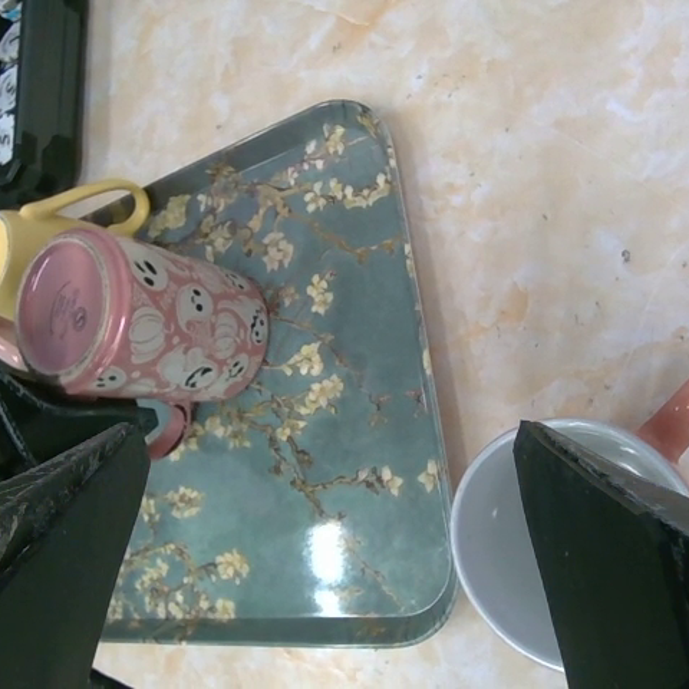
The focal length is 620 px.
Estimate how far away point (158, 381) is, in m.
0.32
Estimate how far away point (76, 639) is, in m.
0.11
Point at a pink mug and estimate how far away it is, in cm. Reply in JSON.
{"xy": [141, 322], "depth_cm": 29.9}
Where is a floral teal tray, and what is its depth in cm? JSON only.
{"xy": [289, 553], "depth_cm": 36.8}
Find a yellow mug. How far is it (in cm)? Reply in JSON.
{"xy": [9, 236], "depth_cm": 36.3}
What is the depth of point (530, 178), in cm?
32.2
